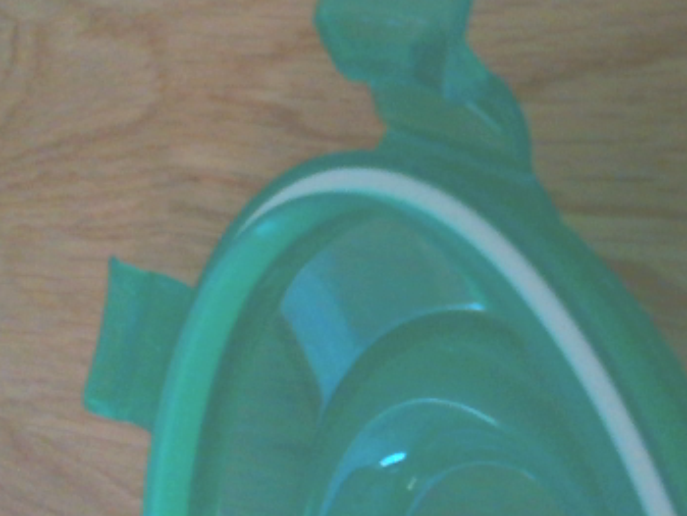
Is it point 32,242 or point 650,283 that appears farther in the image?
point 32,242

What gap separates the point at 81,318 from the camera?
27.7cm

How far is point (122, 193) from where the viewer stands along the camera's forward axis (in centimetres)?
25.9

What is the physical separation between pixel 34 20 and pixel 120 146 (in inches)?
1.85

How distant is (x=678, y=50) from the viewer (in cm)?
14.7

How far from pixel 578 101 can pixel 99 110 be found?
133mm

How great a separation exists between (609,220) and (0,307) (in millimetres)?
195

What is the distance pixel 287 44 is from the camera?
210 mm

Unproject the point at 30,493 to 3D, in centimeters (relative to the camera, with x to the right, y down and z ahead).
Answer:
(-7.7, 5.8, 30.5)

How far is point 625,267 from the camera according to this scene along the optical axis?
0.157 meters

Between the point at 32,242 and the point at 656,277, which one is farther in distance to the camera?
the point at 32,242

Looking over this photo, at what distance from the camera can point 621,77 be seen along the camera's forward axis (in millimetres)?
155

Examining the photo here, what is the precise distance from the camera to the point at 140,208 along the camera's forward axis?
25.3 centimetres

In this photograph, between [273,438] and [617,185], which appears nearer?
[617,185]

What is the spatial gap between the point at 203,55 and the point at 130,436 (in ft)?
0.285

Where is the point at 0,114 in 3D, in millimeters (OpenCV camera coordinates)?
(-84, -35, 301)

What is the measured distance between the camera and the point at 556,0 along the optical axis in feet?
0.532
